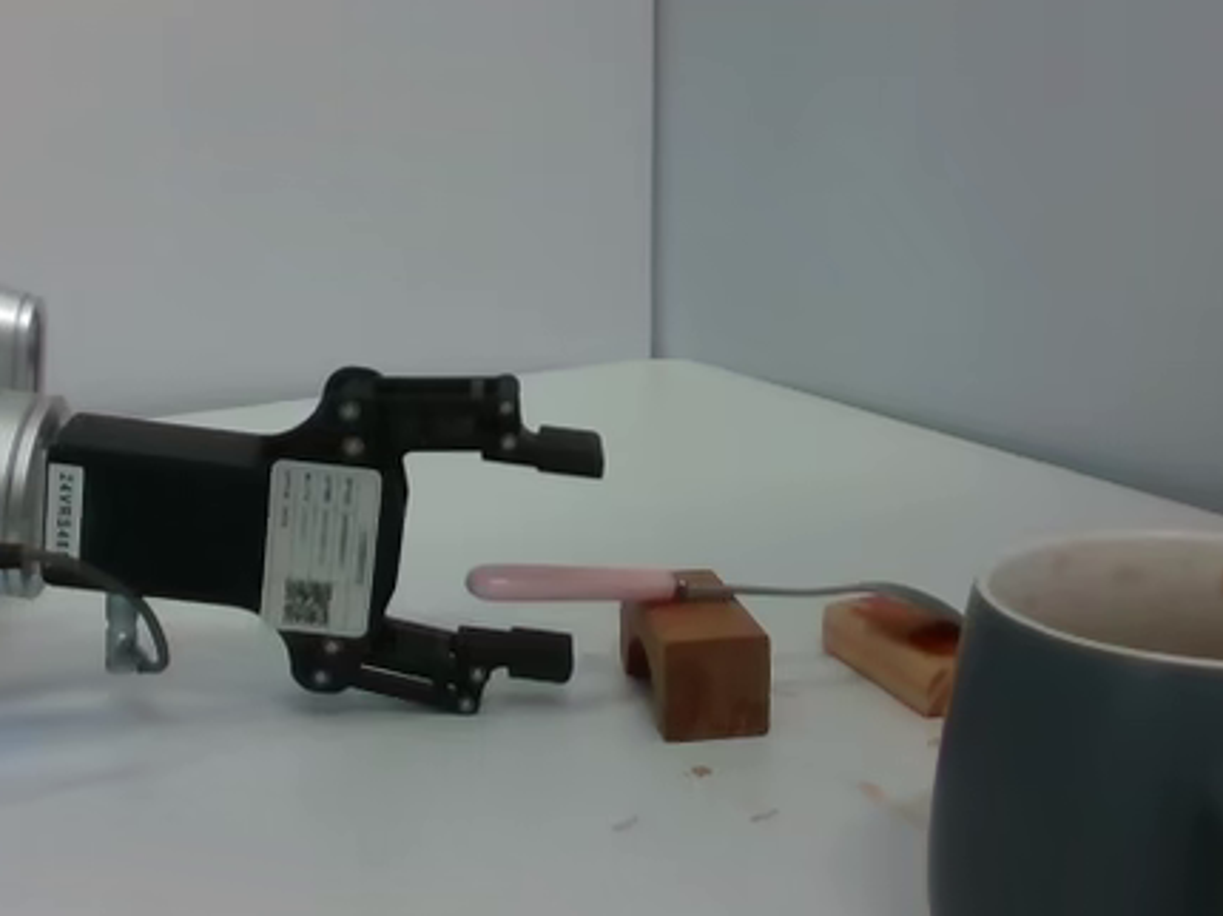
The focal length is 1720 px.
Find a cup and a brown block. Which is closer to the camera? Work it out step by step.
Cup: pixel (1170, 837), depth ≈ 28.4 cm
Brown block: pixel (703, 652), depth ≈ 45.9 cm
Depths: 28.4 < 45.9
Closer: cup
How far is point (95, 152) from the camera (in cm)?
83.6
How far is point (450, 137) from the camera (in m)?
0.909
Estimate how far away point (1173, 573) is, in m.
0.352
